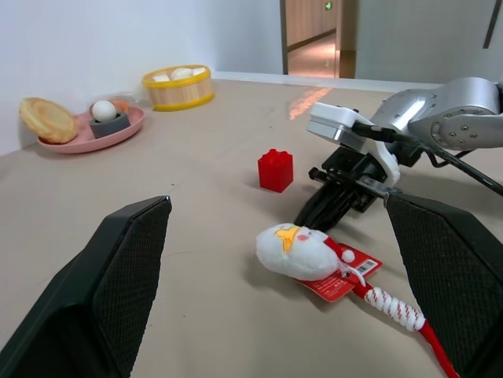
The red cube measures 43 mm across.
The distance from the camera to the red cube comes out to 356 mm.
